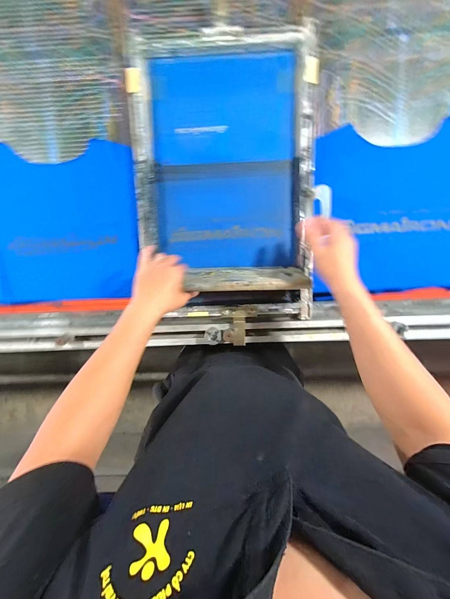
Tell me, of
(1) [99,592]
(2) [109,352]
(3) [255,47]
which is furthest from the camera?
(3) [255,47]

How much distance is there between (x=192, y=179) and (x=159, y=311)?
1.113ft

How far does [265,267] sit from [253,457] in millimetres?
415

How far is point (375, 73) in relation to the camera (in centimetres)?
54.3

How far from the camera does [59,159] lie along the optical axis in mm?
598

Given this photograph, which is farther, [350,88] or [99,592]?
[350,88]

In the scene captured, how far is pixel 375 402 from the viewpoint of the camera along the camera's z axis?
376 mm

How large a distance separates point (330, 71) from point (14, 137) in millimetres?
746

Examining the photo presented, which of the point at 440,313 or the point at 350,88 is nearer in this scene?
the point at 350,88

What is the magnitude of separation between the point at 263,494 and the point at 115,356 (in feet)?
0.845

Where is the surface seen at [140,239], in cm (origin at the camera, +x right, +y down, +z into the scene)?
(-19.7, -13.9, 57.3)

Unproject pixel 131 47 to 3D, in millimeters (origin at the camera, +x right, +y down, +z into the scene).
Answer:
(-199, -540, 526)

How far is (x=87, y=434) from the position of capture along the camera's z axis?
0.996ft

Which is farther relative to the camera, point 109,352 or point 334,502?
point 109,352

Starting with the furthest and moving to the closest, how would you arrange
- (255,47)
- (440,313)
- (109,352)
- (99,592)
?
(440,313)
(255,47)
(109,352)
(99,592)

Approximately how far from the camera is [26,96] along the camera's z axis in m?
0.573

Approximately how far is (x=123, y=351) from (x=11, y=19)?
80.5 cm

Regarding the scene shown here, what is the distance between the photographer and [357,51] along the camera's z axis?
53.7 centimetres

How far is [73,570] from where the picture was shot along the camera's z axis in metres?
0.179

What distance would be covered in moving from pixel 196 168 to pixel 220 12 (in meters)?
0.308

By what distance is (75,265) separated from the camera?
2.028 feet

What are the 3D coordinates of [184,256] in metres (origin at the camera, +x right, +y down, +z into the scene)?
(-0.100, -0.106, 0.602)

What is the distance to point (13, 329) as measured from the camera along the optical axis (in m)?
0.619
